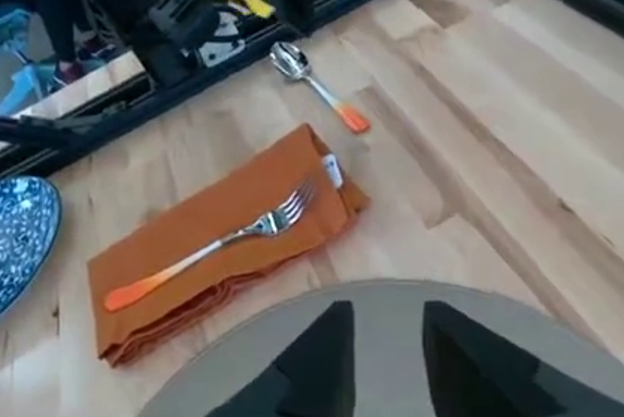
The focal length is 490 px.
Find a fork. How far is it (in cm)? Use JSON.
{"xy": [276, 220], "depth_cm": 38.4}
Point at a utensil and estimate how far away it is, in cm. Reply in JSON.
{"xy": [290, 60], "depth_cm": 51.4}
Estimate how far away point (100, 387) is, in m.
0.362
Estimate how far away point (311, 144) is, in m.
0.408
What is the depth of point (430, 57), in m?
0.467
